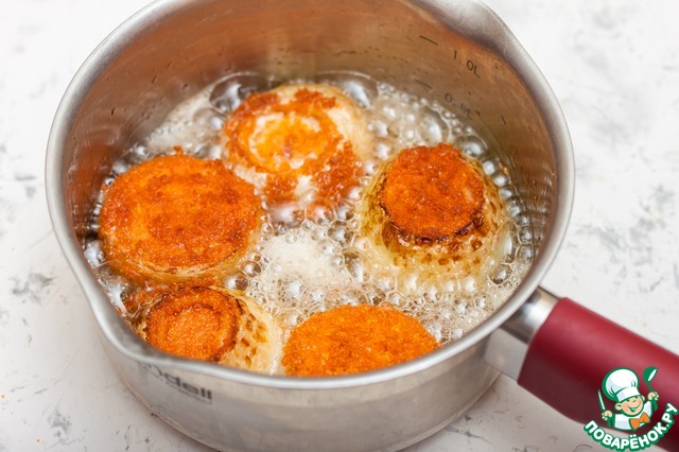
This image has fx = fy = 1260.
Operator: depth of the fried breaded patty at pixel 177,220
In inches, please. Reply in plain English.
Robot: The fried breaded patty at pixel 177,220 sits 17.4 in from the camera.
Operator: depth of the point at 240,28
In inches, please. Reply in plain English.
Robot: The point at 240,28 sits 18.8 in from the camera.
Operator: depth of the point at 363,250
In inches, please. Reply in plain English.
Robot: The point at 363,250 sits 17.8 in from the camera.
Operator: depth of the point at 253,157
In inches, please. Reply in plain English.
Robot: The point at 253,157 sits 18.3 in from the camera.
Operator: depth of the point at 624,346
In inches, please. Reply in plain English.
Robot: The point at 624,346 sits 14.9 in from the camera.
